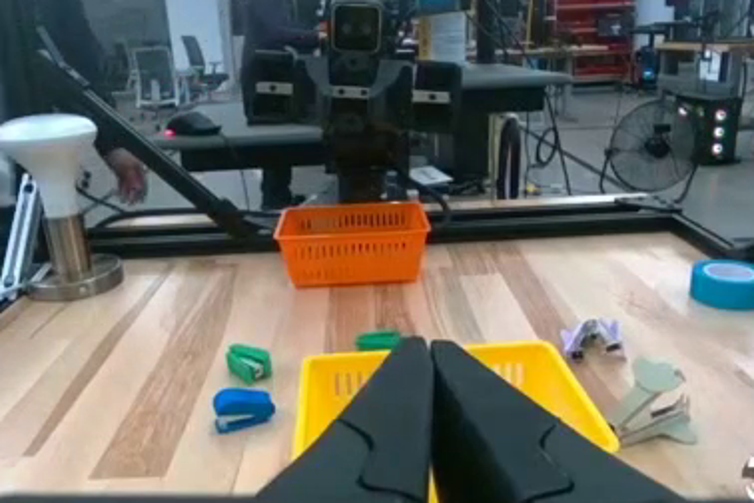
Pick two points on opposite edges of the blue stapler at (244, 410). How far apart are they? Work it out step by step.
True size ≈ 3.9 cm
Endpoints: (214, 410), (274, 410)
Apparent size = 274 − 214 = 60 px
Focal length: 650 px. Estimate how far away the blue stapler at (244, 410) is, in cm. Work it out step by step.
Distance from the camera = focal length × true size / apparent size = 650 × 3.9 / 60 = 42.2 cm
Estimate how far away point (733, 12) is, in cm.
456.8
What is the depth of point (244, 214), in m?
0.763
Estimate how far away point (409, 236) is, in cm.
62.8
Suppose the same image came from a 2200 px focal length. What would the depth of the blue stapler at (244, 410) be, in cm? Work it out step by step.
Distance from the camera = focal length × true size / apparent size = 2200 × 3.9 / 60 = 143.0 cm
